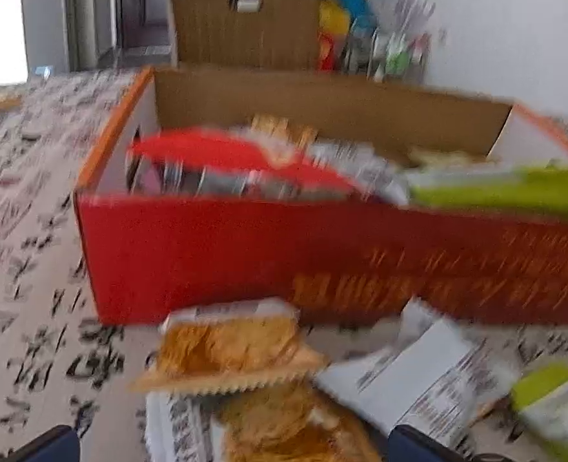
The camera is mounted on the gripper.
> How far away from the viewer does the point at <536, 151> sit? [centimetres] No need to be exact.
About 37 centimetres
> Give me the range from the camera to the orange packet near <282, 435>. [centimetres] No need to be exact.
About 15 centimetres
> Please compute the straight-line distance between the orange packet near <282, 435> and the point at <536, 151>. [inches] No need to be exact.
About 13 inches
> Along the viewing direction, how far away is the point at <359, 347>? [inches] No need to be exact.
About 8 inches
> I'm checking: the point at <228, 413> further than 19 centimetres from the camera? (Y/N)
N
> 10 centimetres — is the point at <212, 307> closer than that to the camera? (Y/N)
N
